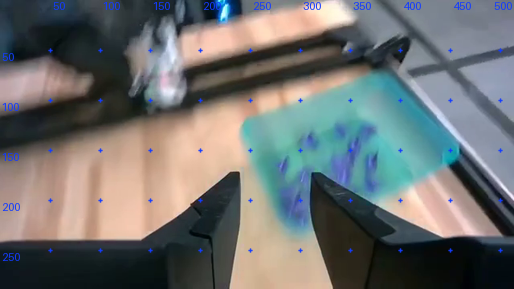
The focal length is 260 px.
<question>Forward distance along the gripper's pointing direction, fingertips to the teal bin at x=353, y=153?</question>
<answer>Looks like 19.9 centimeters.</answer>
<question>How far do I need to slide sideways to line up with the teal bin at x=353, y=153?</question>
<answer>Just about 10.8 centimeters right.</answer>
